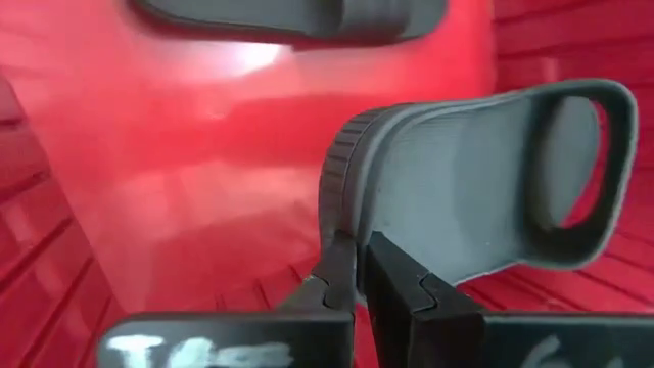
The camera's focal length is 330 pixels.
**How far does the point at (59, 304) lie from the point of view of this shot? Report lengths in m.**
0.174 meters

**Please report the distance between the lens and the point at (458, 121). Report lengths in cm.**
14.6 centimeters

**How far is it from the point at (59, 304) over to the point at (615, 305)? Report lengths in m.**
0.308 meters

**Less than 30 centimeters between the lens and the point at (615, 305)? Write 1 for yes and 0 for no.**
1

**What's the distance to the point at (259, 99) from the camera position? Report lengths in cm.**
26.6 centimeters

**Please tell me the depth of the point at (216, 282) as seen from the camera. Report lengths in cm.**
27.7 centimeters

